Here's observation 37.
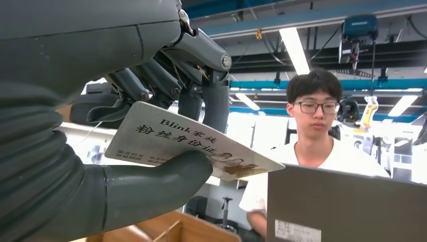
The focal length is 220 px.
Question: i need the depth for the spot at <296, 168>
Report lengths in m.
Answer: 0.312m.

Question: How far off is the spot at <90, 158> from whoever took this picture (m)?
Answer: 0.931m.

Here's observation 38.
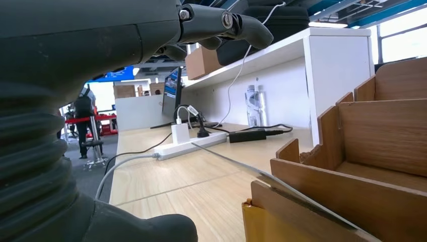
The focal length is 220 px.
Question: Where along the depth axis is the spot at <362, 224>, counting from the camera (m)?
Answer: 0.104m.

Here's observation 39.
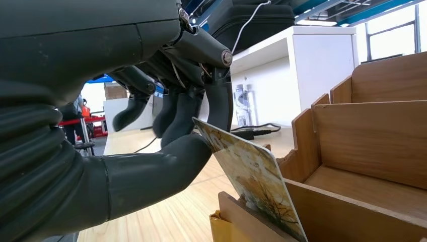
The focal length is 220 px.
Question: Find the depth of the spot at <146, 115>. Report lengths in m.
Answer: 1.605m.

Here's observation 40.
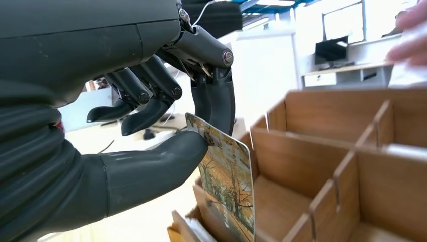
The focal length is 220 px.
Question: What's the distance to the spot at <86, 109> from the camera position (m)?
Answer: 1.476m.

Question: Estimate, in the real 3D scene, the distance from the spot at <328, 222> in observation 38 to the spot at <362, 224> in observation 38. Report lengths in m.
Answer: 0.022m.

